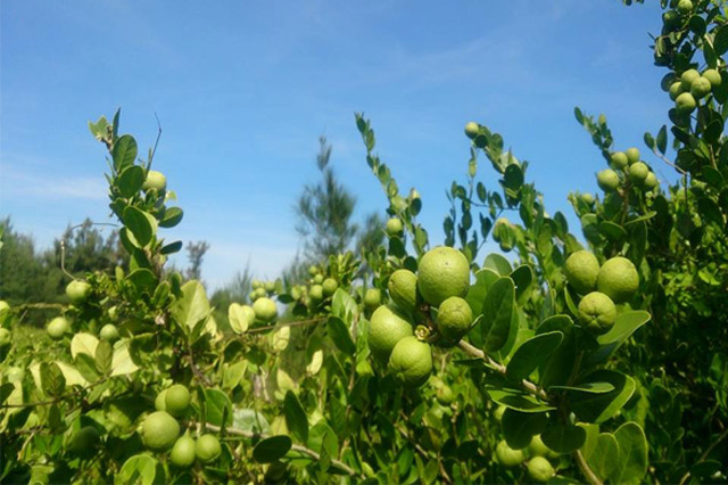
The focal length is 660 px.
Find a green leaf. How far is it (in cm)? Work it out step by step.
Position in the image: (497, 314)
Opposite edges: (489, 352), (505, 277)
Span in pixels = sqrt((505 - 489)^2 + (352 - 277)^2) = 77 px
Actual span ≈ 2.2 cm
Distance from the camera = focal length * actual span / span in pixels = 660 * 2.2 / 77 = 18.9 cm
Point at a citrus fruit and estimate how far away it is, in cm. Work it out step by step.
Position in the image: (443, 274)
Opposite edges: (429, 303), (456, 249)
Span in pixels = sqrt((456 - 429)^2 + (303 - 249)^2) = 60 px
Actual span ≈ 1.7 cm
Distance from the camera = focal length * actual span / span in pixels = 660 * 1.7 / 60 = 18.7 cm
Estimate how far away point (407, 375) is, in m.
0.187
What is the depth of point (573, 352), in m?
0.202
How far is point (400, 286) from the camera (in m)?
0.197
